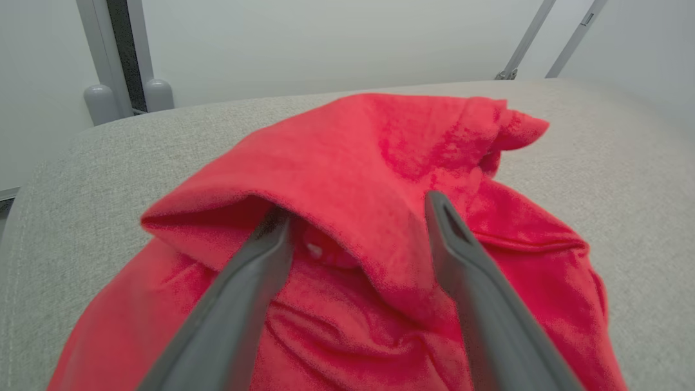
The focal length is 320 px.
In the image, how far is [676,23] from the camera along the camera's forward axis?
0.617 m

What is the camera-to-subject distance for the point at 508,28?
0.834 m

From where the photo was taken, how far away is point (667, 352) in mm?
199

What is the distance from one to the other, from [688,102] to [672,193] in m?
0.507

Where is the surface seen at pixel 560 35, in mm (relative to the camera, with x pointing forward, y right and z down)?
(832, 608, -456)

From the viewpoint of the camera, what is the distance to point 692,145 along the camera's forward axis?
0.531 meters

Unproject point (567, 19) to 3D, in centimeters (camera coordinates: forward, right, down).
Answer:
(80.2, 61.0, -49.0)

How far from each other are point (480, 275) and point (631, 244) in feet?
0.980

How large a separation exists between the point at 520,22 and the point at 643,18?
0.938 feet

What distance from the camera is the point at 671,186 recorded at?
373mm

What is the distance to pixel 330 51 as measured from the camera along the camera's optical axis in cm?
61.9

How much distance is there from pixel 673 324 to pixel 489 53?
84.8 centimetres

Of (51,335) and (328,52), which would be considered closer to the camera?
(51,335)

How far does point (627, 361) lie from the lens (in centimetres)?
18.8

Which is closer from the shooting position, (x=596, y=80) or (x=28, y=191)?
(x=28, y=191)

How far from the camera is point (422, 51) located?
74.1cm

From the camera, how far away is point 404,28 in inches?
26.15

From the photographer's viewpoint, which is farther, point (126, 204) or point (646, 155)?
point (646, 155)

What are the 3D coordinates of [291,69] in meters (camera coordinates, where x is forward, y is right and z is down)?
(0.611, -0.110, -0.247)

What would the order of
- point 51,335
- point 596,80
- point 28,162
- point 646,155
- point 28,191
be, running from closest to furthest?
point 51,335, point 28,191, point 646,155, point 28,162, point 596,80

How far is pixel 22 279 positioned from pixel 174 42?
0.405 m

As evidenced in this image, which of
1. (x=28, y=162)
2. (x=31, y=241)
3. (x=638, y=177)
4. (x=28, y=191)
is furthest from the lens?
(x=28, y=162)

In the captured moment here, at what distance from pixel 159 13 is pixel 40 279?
1.324 ft
